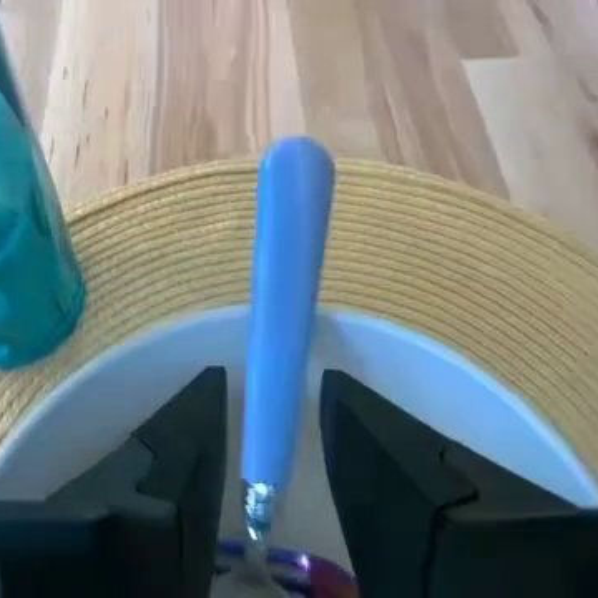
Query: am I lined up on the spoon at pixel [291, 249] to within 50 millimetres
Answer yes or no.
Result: Yes
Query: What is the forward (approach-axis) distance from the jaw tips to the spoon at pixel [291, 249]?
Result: 28 millimetres
